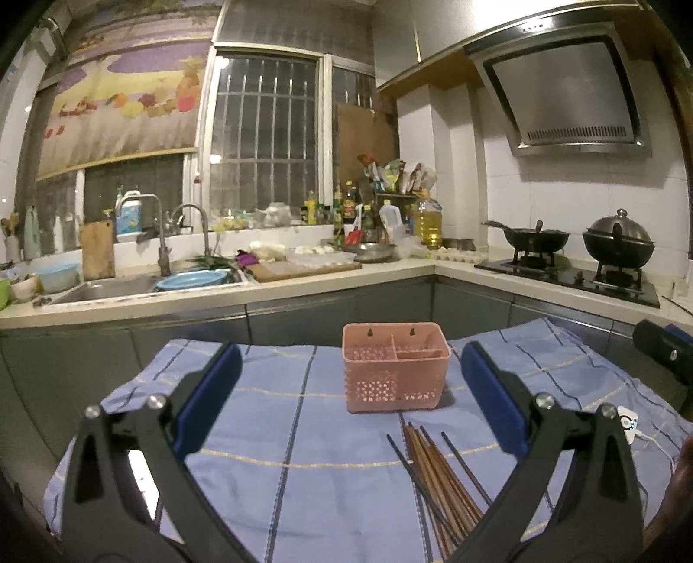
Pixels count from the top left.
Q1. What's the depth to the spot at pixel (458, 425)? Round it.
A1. 34 centimeters

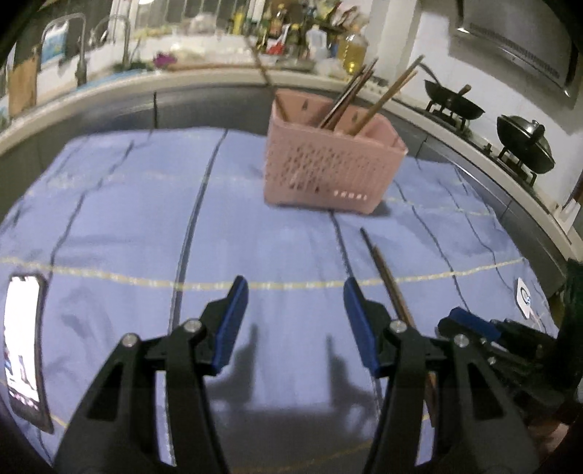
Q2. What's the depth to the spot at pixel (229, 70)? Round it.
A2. 51 centimeters

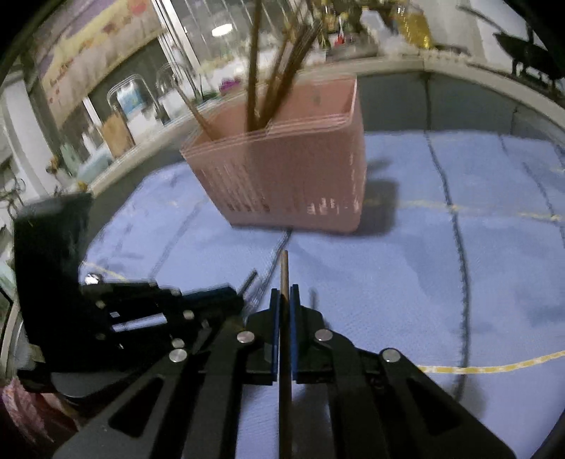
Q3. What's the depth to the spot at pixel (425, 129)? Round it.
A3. 61 centimeters

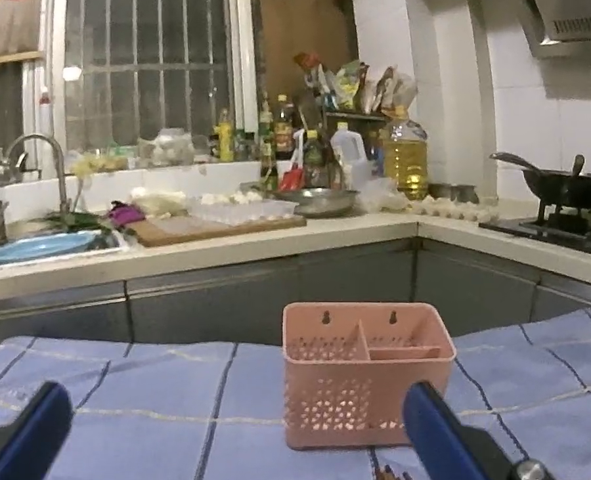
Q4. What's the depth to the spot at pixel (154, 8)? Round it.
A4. 135 centimeters

